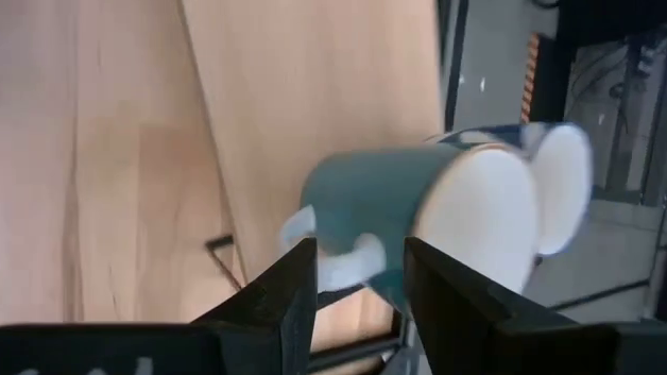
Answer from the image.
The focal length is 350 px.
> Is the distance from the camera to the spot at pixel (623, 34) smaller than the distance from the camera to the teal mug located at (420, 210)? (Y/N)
N
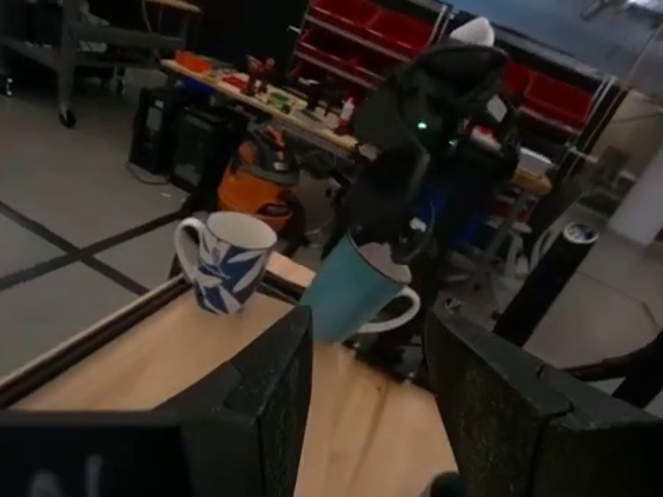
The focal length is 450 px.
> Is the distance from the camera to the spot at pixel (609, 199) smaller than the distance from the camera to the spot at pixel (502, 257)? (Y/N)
N
